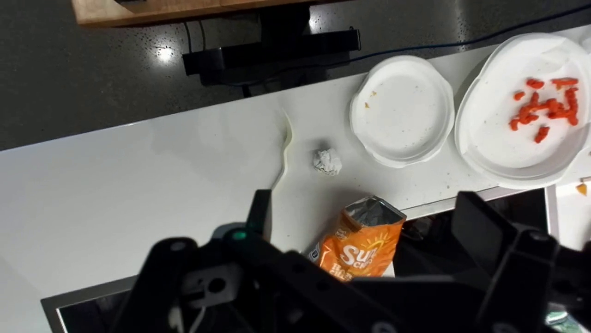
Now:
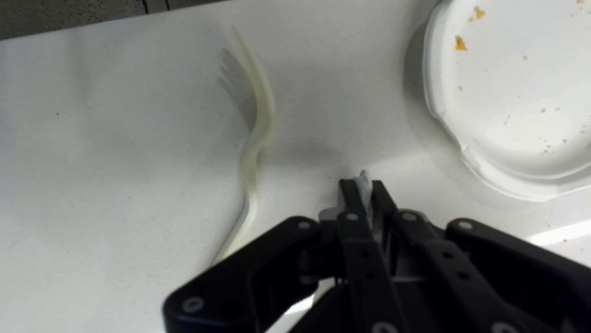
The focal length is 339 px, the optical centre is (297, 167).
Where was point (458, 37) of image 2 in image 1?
[365, 102]
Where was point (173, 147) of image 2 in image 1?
[255, 147]
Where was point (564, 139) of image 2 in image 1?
[413, 142]
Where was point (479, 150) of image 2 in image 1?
[373, 148]
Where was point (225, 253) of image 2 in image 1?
[275, 187]
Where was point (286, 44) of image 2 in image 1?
[298, 107]
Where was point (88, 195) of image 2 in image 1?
[225, 165]
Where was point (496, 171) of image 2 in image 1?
[379, 156]
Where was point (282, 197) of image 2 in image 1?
[296, 166]
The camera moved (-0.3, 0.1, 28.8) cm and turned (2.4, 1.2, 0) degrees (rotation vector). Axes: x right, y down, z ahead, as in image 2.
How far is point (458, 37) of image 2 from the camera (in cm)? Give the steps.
In image 1: (365, 102)
Lens distortion: small
With the camera's turn undone = (365, 102) rotated by (-2.4, -1.2, 0) degrees = (357, 117)
Disparity in x = 357 − 458 = -101 px
Pixels from centre = 357 − 297 = 60 px
Depth = (focal length × move right − pixels from centre × move ahead) ÷ disparity = (339 × (-0.3) − 60 × 28.8) ÷ (-101) = (-101.7 − 1728) ÷ (-101) = -1829.7 ÷ (-101) = 18.1 cm
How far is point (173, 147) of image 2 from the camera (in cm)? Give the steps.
In image 1: (255, 147)
Lens distortion: small
With the camera's turn undone = (255, 147) rotated by (-2.4, -1.2, 0) degrees = (248, 161)
Disparity in x = 248 − 173 = 75 px
Pixels from centre = 248 − 297 = -49 px
Depth = (focal length × move right − pixels from centre × move ahead) ÷ disparity = (339 × (-0.3) − (-49) × 28.8) ÷ 75 = (-101.7 − (-1411.2)) ÷ 75 = 1309.5 ÷ 75 = 17.5 cm
